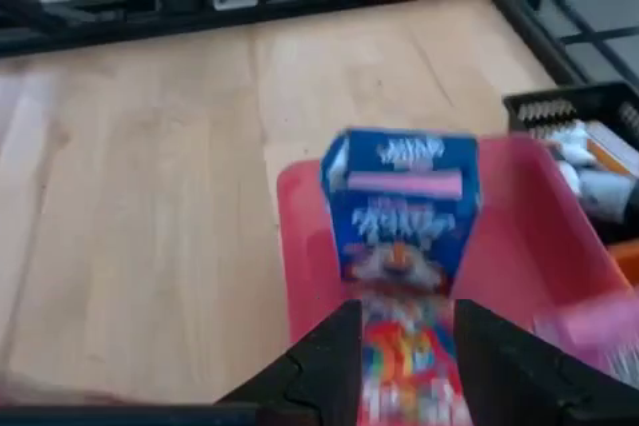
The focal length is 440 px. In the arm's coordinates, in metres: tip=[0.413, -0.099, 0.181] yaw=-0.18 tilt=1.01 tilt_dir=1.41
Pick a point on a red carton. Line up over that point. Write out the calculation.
Red carton: pixel (396, 349)
Spot straight below the gripper: (397, 412)
Error right in the image ≈ 0.001 m
Error up in the image ≈ 0.038 m
Image right, in the arm's axes = (cos(yaw), sin(yaw)) = (cos(-0.18), sin(-0.18)) = (0.984, -0.179)
Image up, in the arm's axes = (-sin(yaw), cos(yaw)) = (0.179, 0.984)
Move = error right × image right + error up × image up = 0.001 × (0.984, -0.179) + 0.038 × (0.179, 0.984) = (0.008, 0.037) m
Goal = tip + move = (0.413, -0.099) + (0.008, 0.037) = (0.421, -0.062) m
Length of the move = √(0.008² + 0.037²) = 0.038 m
Lined up before moving (within 0.02 m)? 0.038 ≥ 0.02, so no
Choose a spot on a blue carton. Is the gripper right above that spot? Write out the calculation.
Blue carton: pixel (399, 200)
Spot straight below the gripper: (397, 412)
Error right in the image ≈ 0.003 m
Error up in the image ≈ 0.093 m
Image right, in the arm's axes = (cos(yaw), sin(yaw)) = (cos(-0.18), sin(-0.18)) = (0.984, -0.179)
Image up, in the arm's axes = (-sin(yaw), cos(yaw)) = (0.179, 0.984)
Move = error right × image right + error up × image up = 0.003 × (0.984, -0.179) + 0.093 × (0.179, 0.984) = (0.020, 0.091) m
Goal = tip + move = (0.413, -0.099) + (0.020, 0.091) = (0.433, -0.008) m
Length of the move = √(0.020² + 0.091²) = 0.093 m
Lined up (within 0.02 m)? 0.093 ≥ 0.02, so no
